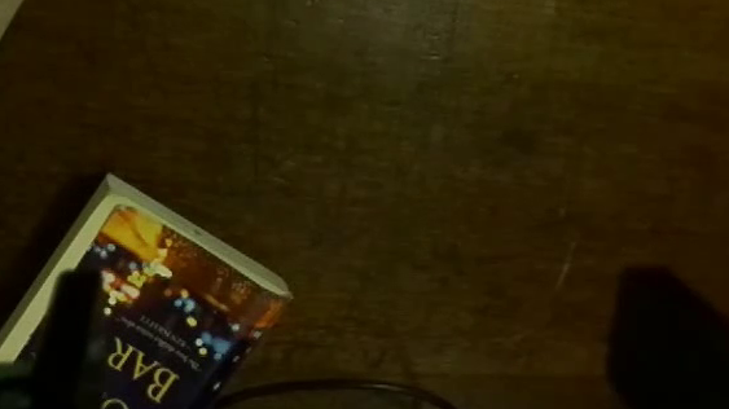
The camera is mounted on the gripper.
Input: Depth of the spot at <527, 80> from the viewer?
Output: It's 0.483 m away.
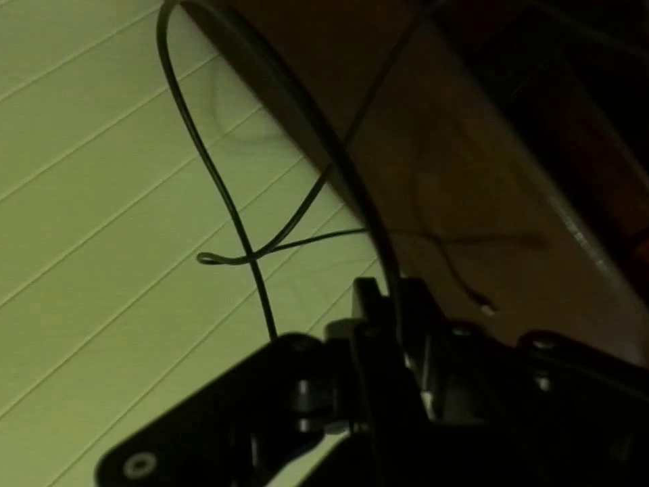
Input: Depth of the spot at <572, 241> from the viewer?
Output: It's 0.428 m away.
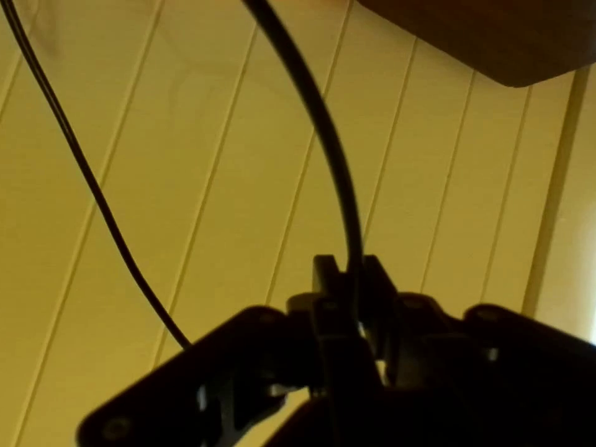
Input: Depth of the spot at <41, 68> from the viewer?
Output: It's 0.327 m away.
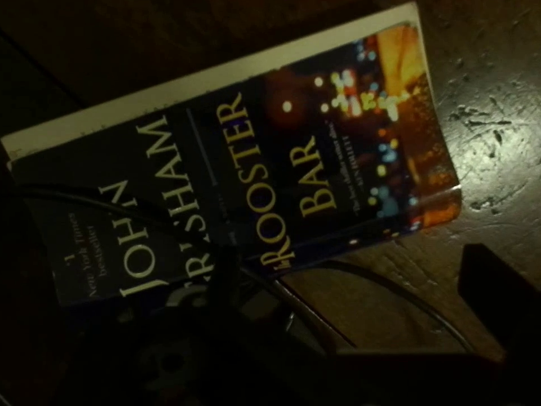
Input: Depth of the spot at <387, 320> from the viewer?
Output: It's 0.252 m away.
